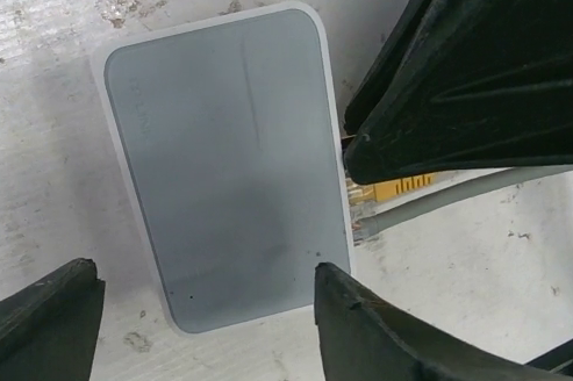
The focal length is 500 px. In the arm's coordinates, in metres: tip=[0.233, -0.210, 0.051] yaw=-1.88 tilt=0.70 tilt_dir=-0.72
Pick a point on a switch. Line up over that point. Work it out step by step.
Switch: at (230, 160)
Where the gripper would land: (189, 252)
Error right in the image: about 0.012 m
Error up in the image: about 0.030 m
Image right, in the arm's axes = (cos(yaw), sin(yaw)) = (cos(-1.88), sin(-1.88)) = (-0.304, -0.953)
Image up, in the arm's axes = (-sin(yaw), cos(yaw)) = (0.953, -0.304)
Move = error right * image right + error up * image up = 0.012 * (-0.304, -0.953) + 0.030 * (0.953, -0.304) = (0.025, -0.021) m
Goal = tip + move = (0.233, -0.210) + (0.025, -0.021) = (0.258, -0.231) m
Distance to move = sqrt(0.025^2 + (-0.021)^2) = 0.033 m
Lined up before the move (within 0.02 m)? 0.033 >= 0.02, so no
